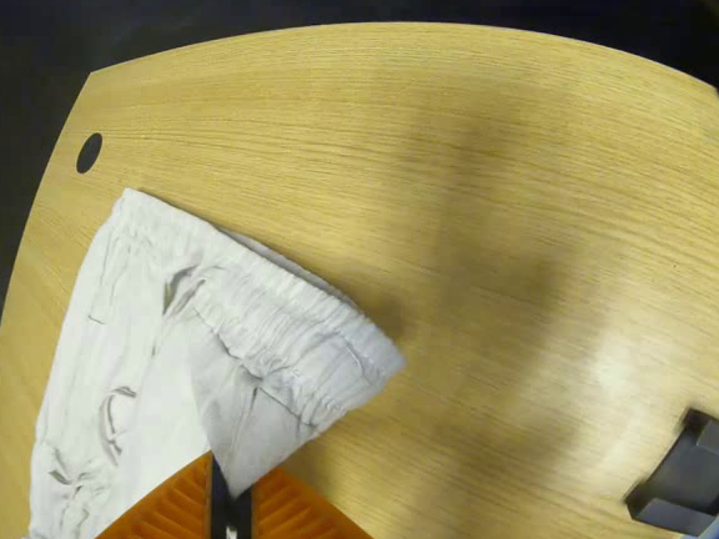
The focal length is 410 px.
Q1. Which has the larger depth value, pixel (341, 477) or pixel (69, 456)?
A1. pixel (69, 456)

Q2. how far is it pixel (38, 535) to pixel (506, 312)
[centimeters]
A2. approximately 56.2 centimeters

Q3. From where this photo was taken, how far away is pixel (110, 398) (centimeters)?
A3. approximately 23.8 centimeters

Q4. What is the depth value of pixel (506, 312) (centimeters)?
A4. approximately 16.7 centimeters

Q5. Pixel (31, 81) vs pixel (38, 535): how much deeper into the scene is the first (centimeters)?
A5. approximately 9.2 centimeters

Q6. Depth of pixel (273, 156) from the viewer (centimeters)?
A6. approximately 23.9 centimeters

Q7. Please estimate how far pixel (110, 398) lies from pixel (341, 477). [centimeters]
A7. approximately 18.7 centimeters

